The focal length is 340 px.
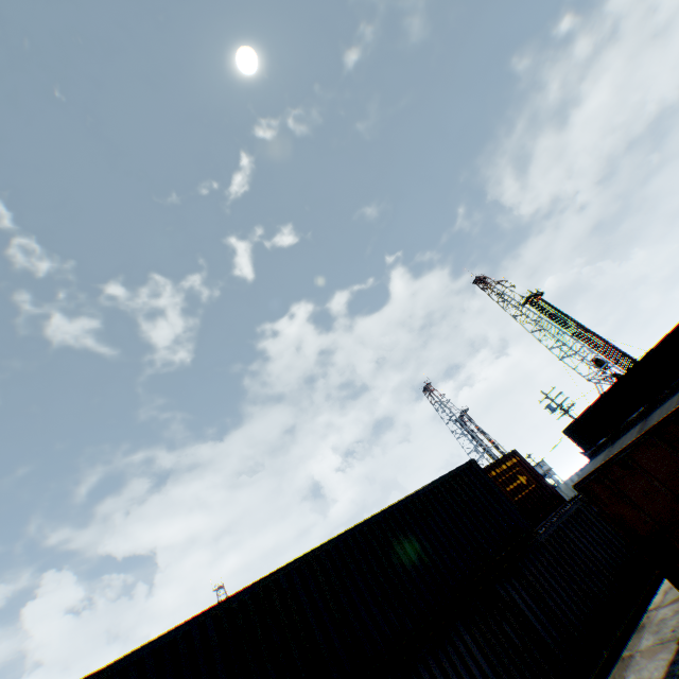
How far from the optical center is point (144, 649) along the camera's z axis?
22.9ft

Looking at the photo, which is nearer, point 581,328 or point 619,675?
point 619,675

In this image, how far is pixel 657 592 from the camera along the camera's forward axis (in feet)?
35.1

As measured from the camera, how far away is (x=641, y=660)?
327 inches

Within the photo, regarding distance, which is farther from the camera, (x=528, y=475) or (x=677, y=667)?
(x=528, y=475)

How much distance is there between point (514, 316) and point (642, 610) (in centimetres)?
5378

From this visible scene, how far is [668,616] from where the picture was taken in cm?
910

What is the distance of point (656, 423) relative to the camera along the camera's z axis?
7.79 meters

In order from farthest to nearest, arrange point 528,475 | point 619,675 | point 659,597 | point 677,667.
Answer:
point 528,475, point 659,597, point 619,675, point 677,667

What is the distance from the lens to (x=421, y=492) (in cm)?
1139

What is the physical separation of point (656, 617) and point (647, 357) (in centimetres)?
1577

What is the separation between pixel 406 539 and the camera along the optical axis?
10109 mm

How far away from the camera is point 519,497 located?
50.7 ft

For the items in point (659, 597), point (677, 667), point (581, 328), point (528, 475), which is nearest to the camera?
point (677, 667)

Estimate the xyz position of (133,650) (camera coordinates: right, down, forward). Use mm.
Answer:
(-4214, 6359, 6934)

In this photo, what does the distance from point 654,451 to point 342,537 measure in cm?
806

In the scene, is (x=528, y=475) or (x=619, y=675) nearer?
(x=619, y=675)

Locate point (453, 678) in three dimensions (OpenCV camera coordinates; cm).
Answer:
(267, 793, 794)

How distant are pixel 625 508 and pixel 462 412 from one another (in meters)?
74.3

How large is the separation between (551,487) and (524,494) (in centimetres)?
176

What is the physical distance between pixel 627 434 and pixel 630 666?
5619 mm

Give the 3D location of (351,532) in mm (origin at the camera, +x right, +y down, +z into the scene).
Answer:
(353, 5579, 9836)

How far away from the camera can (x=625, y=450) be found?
8328mm
